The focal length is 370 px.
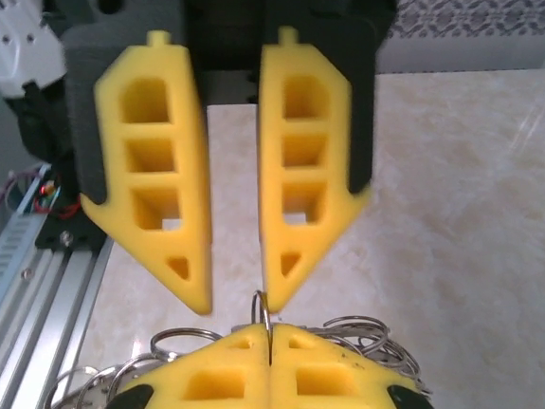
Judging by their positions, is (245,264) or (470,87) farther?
(470,87)

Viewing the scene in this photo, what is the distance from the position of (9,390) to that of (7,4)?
0.316 metres

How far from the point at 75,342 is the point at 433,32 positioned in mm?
708

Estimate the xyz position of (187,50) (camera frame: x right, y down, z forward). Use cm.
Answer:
(-1.9, -3.4, 8.2)

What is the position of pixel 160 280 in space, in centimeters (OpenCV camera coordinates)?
(-2.6, 1.8, 8.7)

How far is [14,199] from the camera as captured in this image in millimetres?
450

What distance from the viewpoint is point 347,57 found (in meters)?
0.084

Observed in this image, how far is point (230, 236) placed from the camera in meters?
0.405

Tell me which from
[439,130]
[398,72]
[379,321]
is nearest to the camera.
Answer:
[379,321]

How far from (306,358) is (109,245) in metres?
0.376

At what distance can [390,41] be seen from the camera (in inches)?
26.15

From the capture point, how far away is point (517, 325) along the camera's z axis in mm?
333

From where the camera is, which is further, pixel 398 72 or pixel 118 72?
pixel 398 72

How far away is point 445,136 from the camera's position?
52.1 cm

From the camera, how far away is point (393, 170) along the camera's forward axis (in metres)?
0.474

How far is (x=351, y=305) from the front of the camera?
1.144 ft
